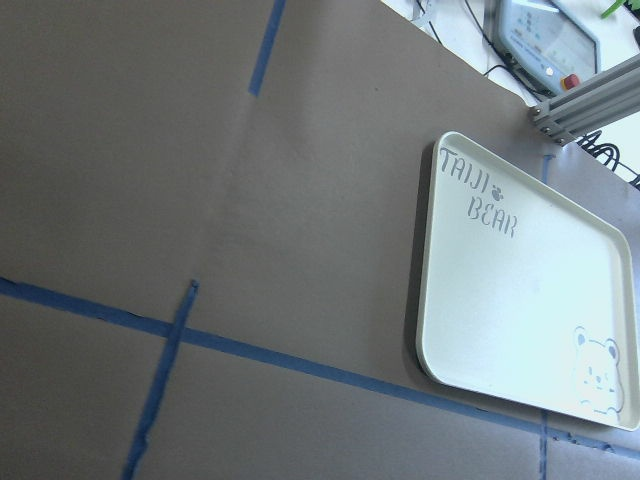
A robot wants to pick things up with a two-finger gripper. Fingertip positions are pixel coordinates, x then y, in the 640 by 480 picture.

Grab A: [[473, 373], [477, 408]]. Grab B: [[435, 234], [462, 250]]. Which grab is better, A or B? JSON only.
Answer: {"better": "A", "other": "misses"}

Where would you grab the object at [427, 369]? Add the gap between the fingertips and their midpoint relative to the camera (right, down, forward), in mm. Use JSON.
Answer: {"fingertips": [[413, 207], [442, 230]], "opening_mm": 42, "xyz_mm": [107, -24, 463]}

